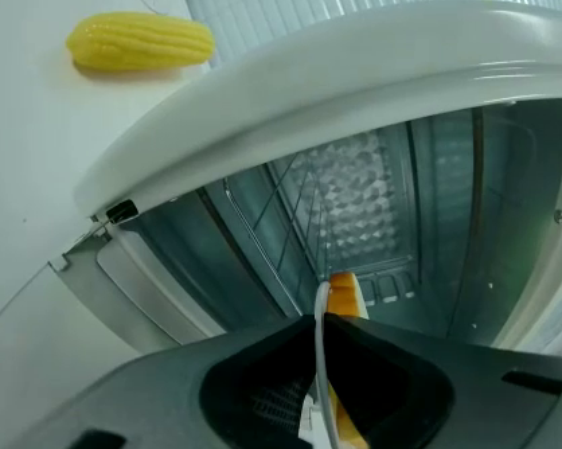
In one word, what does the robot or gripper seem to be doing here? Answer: Placing
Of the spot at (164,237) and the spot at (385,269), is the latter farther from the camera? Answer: Yes
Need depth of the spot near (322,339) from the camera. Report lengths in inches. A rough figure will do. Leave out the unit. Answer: 4
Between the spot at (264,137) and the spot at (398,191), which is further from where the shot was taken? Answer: spot at (398,191)
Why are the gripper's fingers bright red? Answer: The gripper's fingers are not red; they are black.
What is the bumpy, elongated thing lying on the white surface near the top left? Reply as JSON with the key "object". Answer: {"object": "corn cob"}
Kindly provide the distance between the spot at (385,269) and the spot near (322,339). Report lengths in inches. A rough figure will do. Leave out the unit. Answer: 13
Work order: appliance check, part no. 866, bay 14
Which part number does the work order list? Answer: Part no. 866
